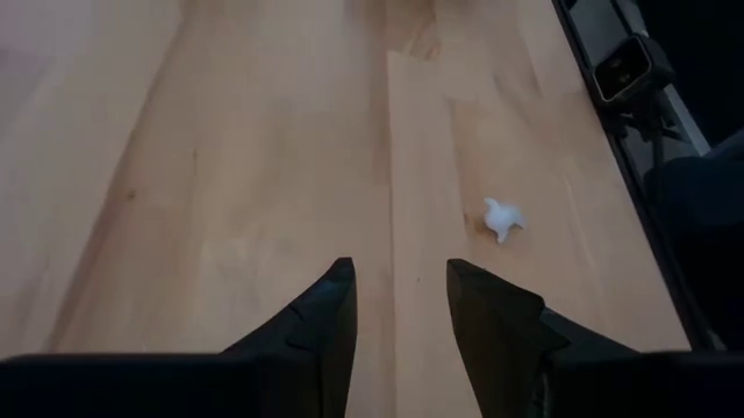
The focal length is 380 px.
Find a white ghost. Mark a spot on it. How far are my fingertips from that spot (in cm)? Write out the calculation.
Where the fingertips would meet: pixel (409, 278), depth ≈ 11.0 cm
White ghost: pixel (502, 216), depth ≈ 23.1 cm
Ahead = object depth - fingertip depth = 23.1 - 11.0 = 12.1 cm
Right of the fingertips ≈ 6.8 cm
Down from the fingertips ≈ -1.7 cm
Straight-line distance = sqrt(ahead^2 + right^2 + down^2) = sqrt(12.1^2 + 6.8^2 + (-1.7)^2) = 14.0 cm
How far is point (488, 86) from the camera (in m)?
0.30
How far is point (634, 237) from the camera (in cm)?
26.6
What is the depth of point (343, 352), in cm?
8.1
